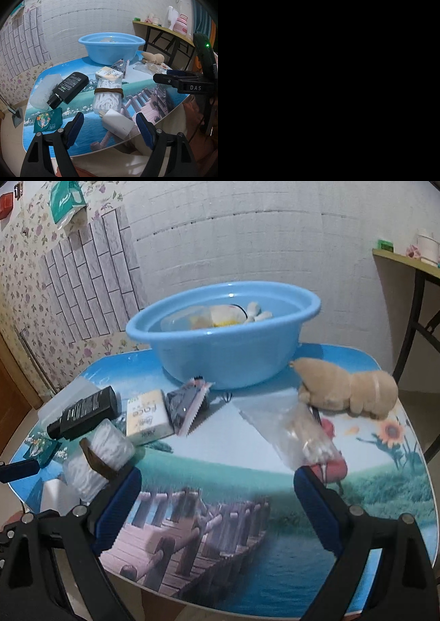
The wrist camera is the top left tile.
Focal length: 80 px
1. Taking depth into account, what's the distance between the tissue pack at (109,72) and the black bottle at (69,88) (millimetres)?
107 millimetres
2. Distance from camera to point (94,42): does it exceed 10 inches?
no
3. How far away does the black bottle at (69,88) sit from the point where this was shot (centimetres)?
17.7 centimetres
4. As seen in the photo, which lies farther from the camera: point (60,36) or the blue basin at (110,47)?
point (60,36)
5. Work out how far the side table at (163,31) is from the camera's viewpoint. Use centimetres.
60.8 centimetres
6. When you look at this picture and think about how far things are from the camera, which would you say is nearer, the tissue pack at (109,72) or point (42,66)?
the tissue pack at (109,72)
